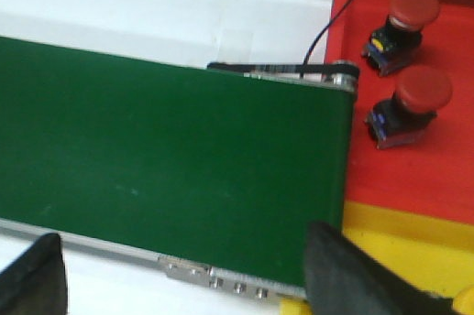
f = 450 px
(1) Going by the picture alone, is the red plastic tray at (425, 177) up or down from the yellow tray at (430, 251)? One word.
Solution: up
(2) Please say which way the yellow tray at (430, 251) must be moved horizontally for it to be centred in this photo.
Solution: left
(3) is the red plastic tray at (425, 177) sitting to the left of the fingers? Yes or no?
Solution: no
